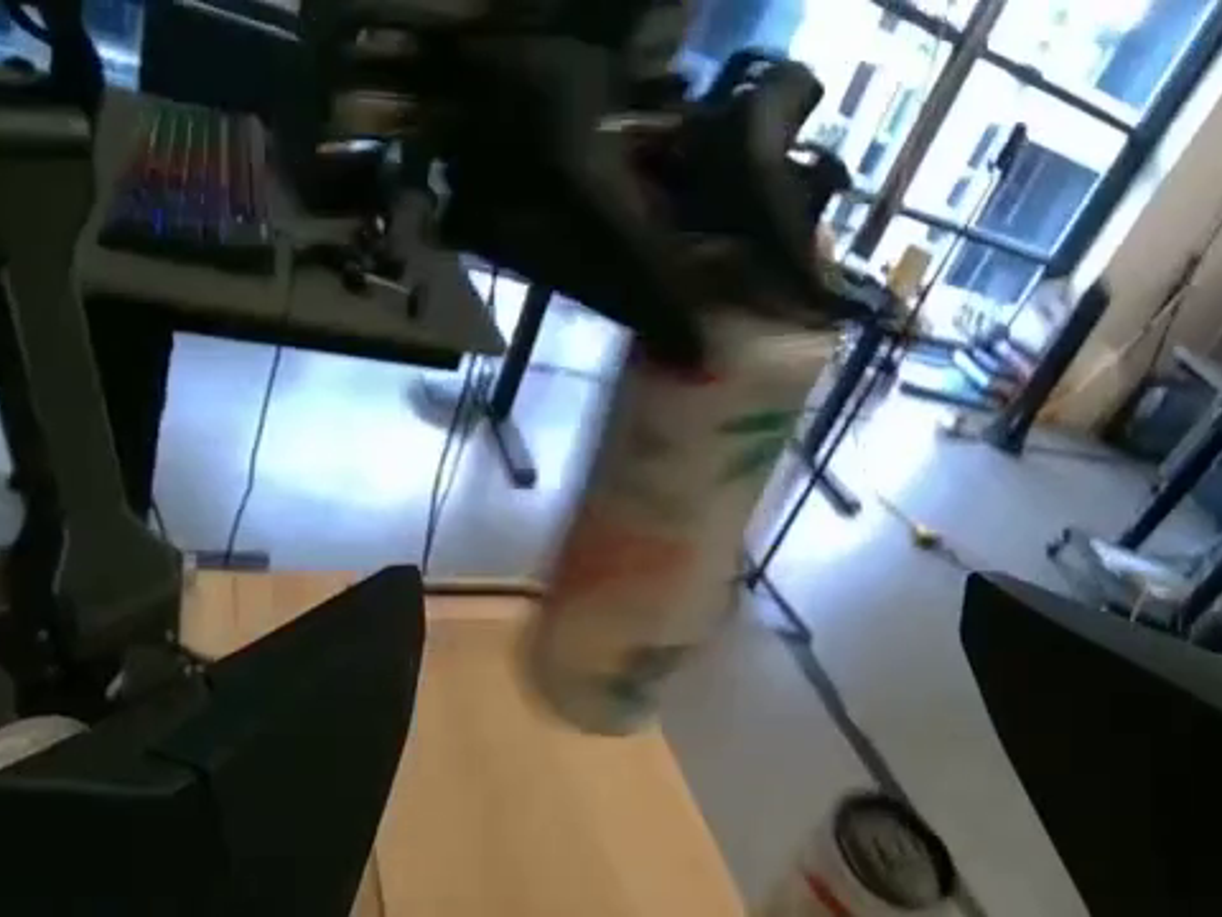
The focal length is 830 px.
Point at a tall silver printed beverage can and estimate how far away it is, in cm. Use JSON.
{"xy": [698, 424], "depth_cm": 20.3}
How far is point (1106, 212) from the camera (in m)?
4.84
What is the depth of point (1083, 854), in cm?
8.4
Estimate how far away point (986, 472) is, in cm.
419.8
